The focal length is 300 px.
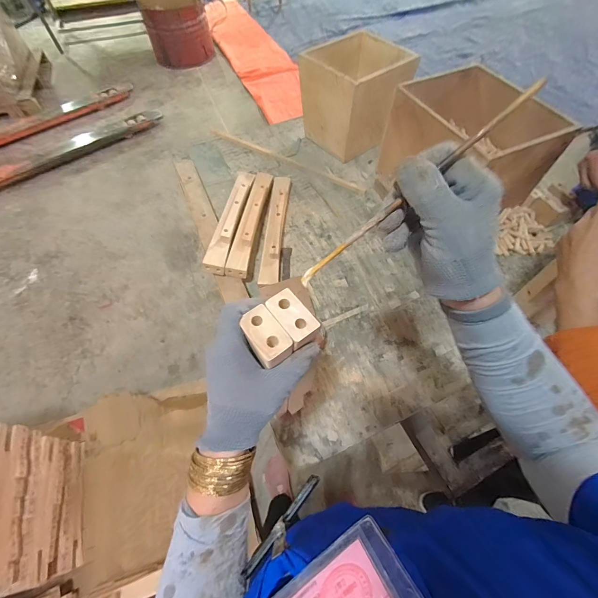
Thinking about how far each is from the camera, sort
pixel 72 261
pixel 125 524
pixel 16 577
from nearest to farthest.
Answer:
pixel 16 577, pixel 125 524, pixel 72 261

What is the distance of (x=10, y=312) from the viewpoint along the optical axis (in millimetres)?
1637

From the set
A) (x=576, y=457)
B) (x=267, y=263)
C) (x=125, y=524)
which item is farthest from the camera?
(x=125, y=524)

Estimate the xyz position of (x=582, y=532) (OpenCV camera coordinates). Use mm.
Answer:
(203, 167, 217)

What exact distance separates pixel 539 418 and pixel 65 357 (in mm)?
1845

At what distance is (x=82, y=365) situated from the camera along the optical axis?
4.814 ft

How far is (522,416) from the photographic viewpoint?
0.922ft

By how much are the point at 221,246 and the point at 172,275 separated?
1171 millimetres

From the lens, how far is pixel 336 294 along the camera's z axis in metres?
0.715

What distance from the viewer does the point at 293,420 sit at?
57.7cm

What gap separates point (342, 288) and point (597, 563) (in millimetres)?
570

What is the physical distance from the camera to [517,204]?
0.784m

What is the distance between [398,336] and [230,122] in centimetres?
244.0

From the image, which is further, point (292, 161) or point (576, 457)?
point (292, 161)

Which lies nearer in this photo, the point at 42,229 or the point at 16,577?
the point at 16,577

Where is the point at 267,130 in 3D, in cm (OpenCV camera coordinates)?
(-11.4, -59.9, 107.6)

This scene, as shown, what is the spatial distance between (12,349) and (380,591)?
2.005 m

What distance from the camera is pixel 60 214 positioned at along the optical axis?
79.63 inches

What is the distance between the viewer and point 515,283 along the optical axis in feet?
2.432

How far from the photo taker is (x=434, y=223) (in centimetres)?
19.9

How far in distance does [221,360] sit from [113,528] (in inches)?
49.09

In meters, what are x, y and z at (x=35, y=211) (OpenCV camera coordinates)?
(-1.785, -0.595, 2.045)

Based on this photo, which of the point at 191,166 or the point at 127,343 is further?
the point at 127,343
